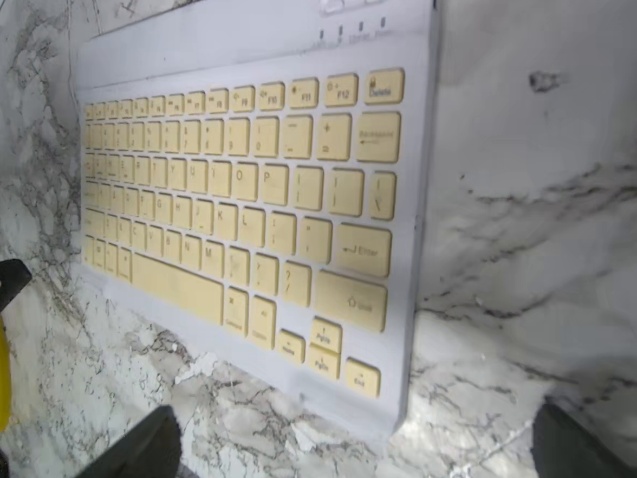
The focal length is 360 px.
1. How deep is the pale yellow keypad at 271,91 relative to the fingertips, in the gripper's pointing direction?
about 9.1 cm
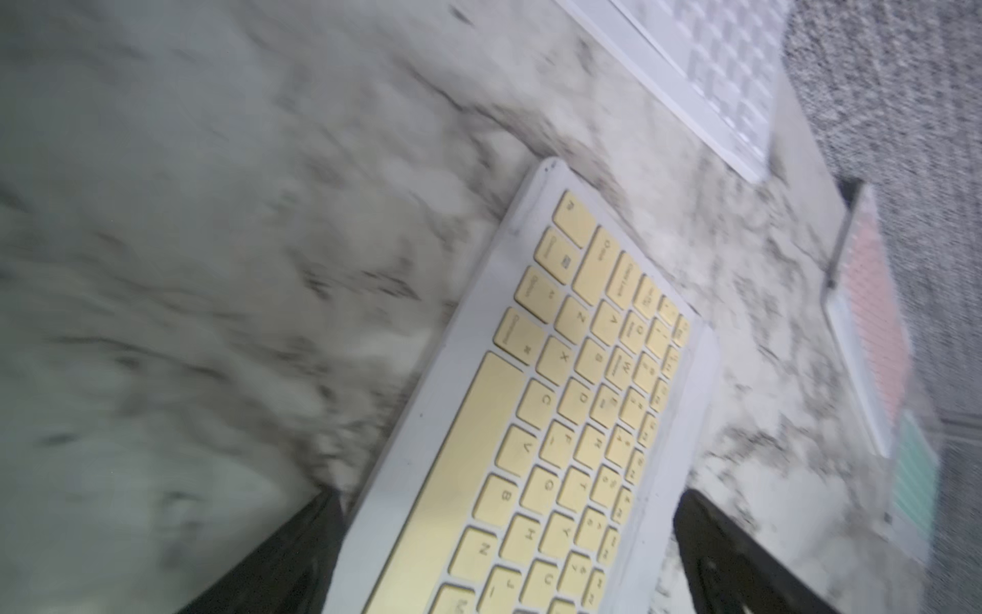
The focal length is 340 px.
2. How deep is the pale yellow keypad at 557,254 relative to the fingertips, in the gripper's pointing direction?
about 5.3 cm
